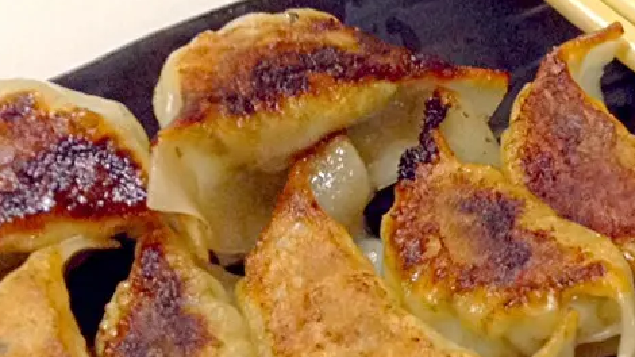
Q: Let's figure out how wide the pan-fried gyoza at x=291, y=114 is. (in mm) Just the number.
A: 47
